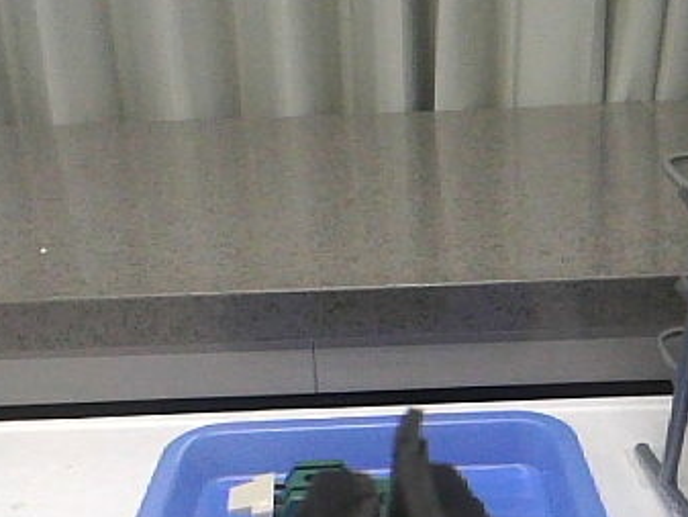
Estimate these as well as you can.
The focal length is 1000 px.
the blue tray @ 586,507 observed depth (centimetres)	54.8
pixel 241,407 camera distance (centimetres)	74.9
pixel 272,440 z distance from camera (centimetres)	64.8
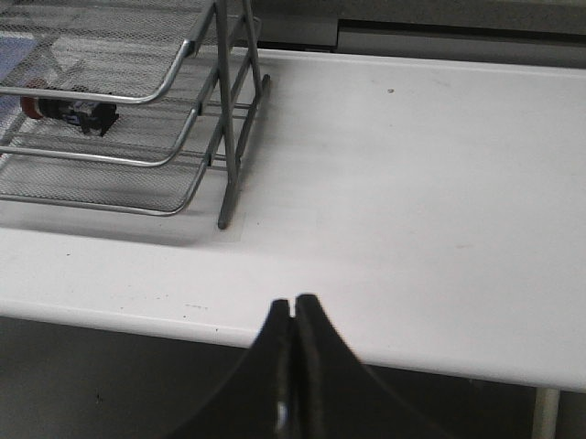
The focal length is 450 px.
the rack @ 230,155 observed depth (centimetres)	47.4
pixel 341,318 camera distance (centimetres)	40.0
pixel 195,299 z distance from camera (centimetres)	41.3
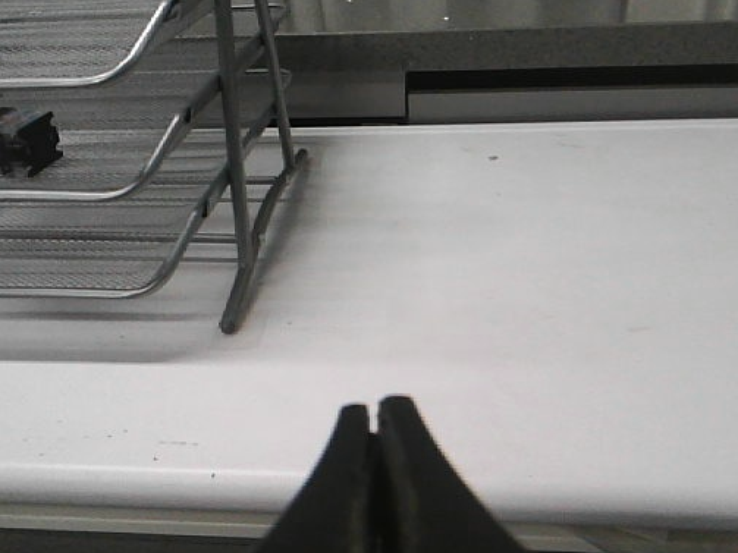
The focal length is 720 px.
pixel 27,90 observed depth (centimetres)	36.0
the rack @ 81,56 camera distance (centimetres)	39.3
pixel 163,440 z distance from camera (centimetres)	36.7
